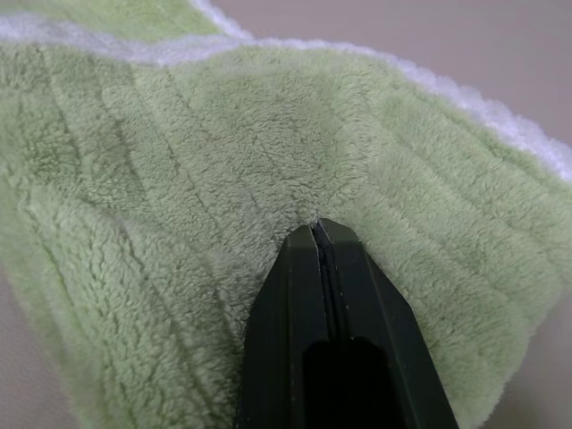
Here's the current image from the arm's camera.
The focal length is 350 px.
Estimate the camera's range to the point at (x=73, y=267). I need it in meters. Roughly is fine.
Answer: ~0.07 m
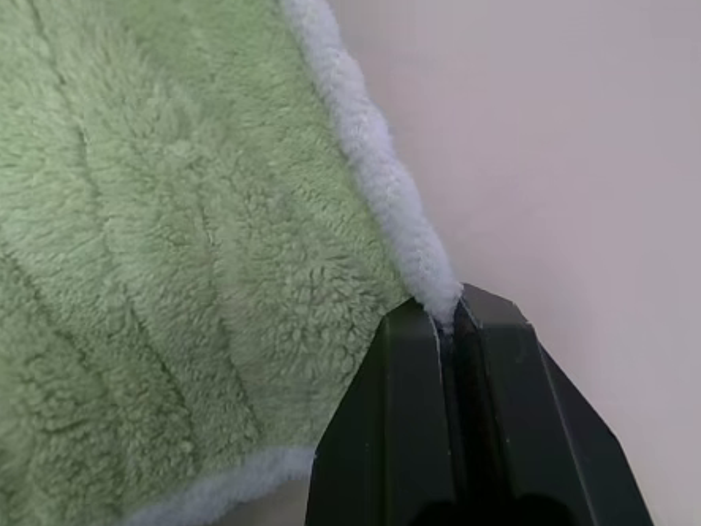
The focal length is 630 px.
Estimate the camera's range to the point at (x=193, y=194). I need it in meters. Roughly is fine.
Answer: ~0.09 m
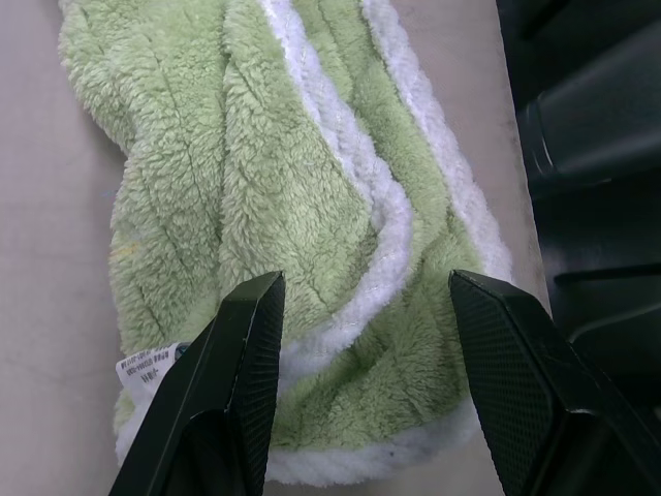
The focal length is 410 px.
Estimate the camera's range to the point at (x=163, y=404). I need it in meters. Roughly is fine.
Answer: ~0.06 m
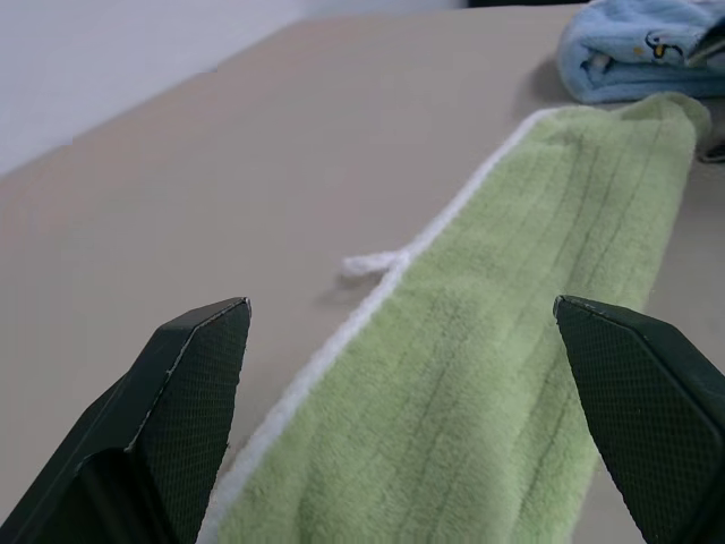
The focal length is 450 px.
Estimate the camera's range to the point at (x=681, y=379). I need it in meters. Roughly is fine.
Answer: ~0.06 m
